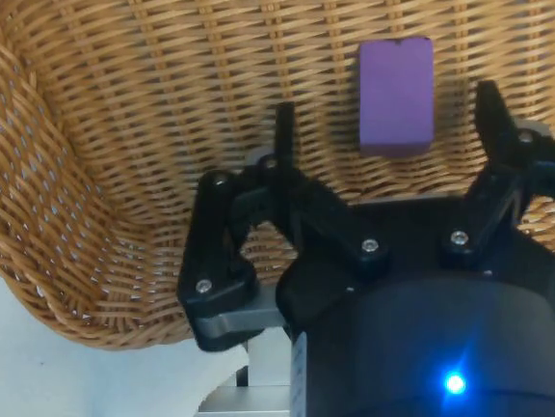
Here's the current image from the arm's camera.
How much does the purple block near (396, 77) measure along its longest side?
Approx. 5.0 cm

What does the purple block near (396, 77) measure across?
Approx. 2.9 cm

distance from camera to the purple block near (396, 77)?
Approx. 24.2 cm

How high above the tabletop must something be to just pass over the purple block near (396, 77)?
Approx. 4.3 cm

